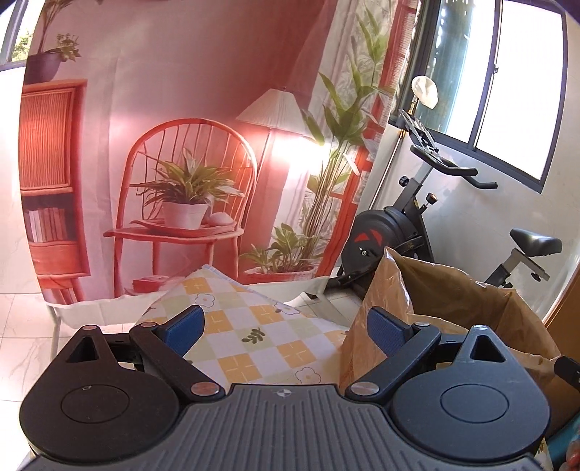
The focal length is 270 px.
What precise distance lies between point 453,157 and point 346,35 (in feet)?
2.978

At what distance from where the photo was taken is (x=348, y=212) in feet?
3.675

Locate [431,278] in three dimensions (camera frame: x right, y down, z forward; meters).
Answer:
(0.240, 0.053, 0.397)

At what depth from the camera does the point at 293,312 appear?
1.849 ft

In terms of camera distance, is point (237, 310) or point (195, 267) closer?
point (237, 310)

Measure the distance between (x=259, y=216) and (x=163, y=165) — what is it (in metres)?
0.373

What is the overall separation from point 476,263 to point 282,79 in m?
1.213

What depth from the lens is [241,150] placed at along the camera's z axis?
75.5 centimetres

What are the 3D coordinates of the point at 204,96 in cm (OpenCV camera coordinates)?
(-20.9, -39.4, 61.6)

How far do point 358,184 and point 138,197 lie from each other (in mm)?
822

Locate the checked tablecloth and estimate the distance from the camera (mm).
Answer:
(254,337), 468 mm

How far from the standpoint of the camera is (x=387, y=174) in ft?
5.018

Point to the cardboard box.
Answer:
[366, 326]

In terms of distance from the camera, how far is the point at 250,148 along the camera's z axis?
2.519 ft

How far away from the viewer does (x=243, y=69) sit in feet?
2.034

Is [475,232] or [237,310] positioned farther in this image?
[475,232]

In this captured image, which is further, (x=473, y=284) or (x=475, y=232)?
(x=475, y=232)

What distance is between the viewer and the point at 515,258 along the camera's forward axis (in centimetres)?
76.6

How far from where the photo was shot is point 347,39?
27.21 inches
